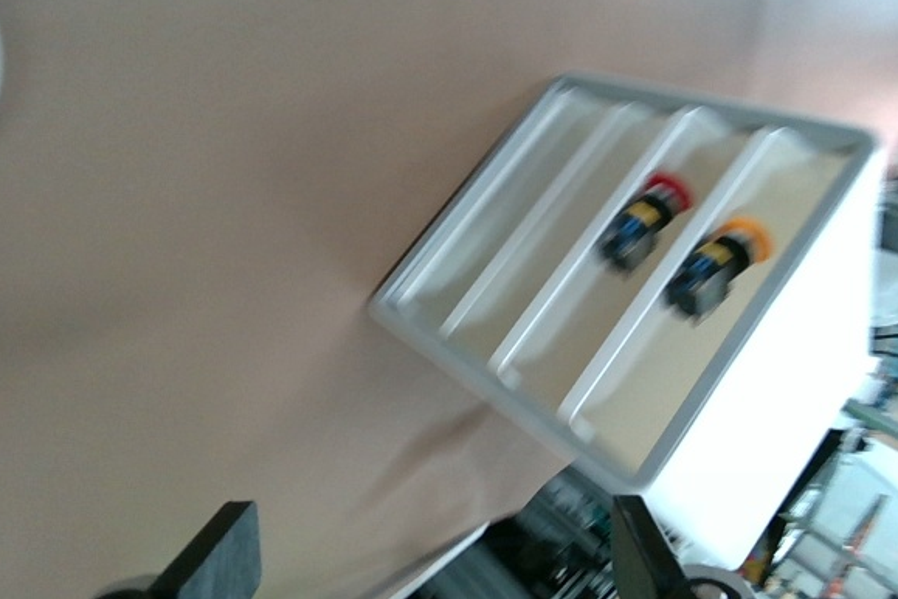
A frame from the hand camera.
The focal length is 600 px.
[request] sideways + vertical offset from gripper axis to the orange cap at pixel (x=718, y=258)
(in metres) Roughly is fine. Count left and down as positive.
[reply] [-0.17, -0.06]
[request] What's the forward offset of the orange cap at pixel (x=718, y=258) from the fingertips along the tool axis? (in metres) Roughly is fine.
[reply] 0.24
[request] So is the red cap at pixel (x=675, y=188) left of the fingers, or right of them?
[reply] right
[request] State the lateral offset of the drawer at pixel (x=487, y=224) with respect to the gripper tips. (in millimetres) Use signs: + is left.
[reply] -20
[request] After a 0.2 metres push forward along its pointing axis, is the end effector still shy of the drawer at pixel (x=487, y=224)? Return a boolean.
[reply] True
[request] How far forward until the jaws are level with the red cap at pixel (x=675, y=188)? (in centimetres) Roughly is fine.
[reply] 29
